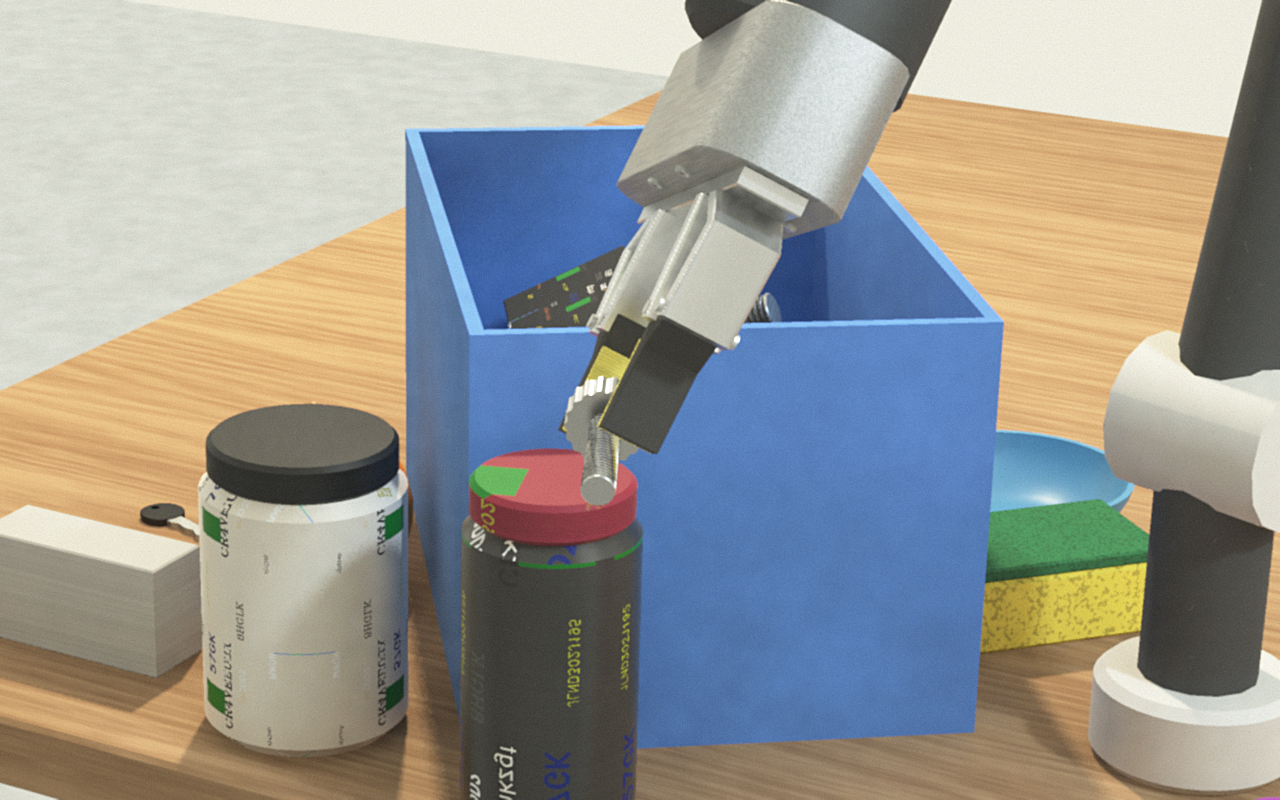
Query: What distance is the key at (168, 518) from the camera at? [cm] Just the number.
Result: 129.4
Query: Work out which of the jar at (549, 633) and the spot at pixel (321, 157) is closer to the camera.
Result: jar at (549, 633)
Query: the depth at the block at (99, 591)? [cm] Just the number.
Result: 114.3
